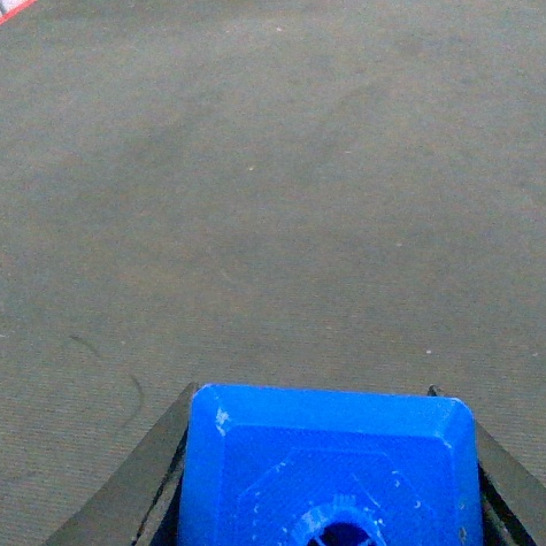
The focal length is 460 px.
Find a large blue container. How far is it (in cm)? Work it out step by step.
Pixel: (291, 466)
Endpoints: (185, 465), (476, 465)
Span in pixels = 476 - 185 = 291 px
Real span ≈ 4.5 cm
Distance = focal length × real span / span in pixels = 460 × 4.5 / 291 = 7.1 cm
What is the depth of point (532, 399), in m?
0.280
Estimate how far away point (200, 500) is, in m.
0.066
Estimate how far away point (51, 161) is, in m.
0.542
